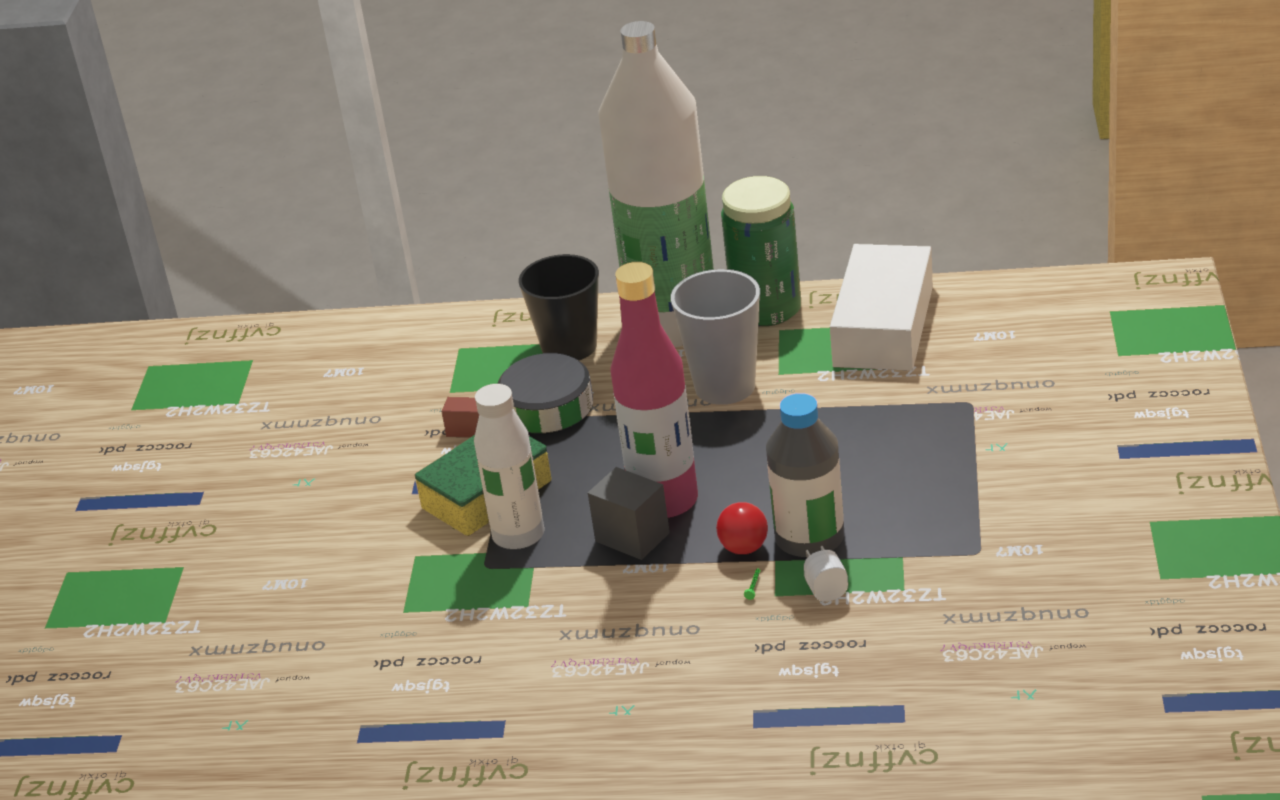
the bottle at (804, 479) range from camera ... 184 cm
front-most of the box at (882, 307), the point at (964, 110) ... the box at (882, 307)
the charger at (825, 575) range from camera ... 183 cm
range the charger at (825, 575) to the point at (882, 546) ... 8 cm
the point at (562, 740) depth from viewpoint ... 175 cm
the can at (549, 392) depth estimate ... 206 cm
